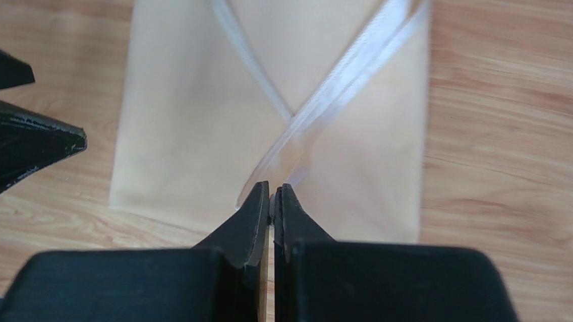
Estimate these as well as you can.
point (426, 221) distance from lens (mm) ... 269
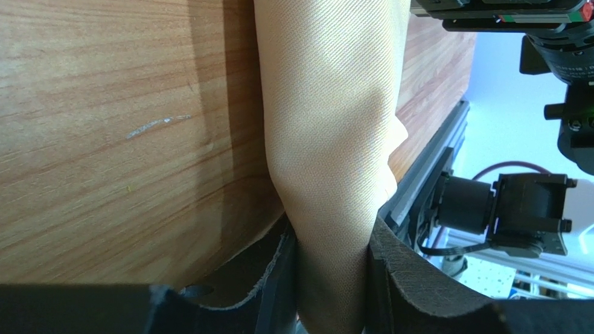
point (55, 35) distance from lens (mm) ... 71
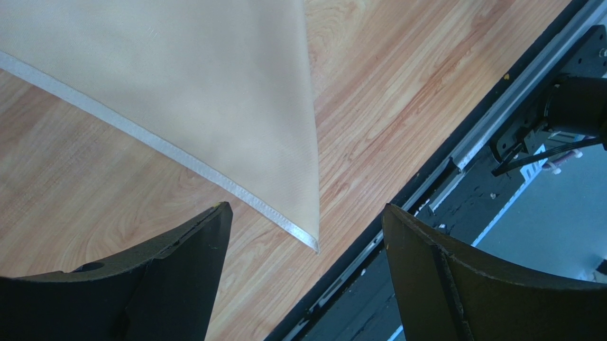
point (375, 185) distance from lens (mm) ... 306
